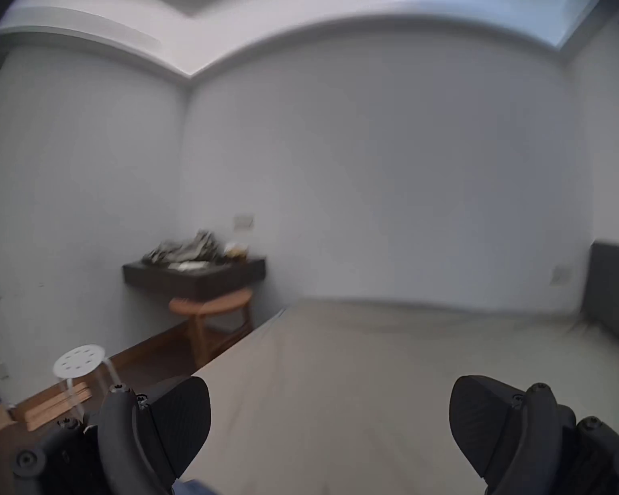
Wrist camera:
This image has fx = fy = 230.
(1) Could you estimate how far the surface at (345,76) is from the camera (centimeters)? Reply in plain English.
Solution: It's about 122 centimeters away.
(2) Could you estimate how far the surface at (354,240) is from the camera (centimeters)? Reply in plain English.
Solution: It's about 134 centimeters away.
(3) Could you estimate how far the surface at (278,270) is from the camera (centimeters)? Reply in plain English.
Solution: It's about 155 centimeters away.
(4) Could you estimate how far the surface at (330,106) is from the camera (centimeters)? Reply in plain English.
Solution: It's about 129 centimeters away.
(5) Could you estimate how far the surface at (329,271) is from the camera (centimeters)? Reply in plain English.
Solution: It's about 142 centimeters away.
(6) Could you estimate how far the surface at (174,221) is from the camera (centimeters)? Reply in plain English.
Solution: It's about 184 centimeters away.
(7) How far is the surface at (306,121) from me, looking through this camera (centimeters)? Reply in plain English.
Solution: About 136 centimeters from the camera.
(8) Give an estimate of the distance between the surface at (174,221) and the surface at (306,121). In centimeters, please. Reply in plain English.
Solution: My estimate is 140 centimeters.
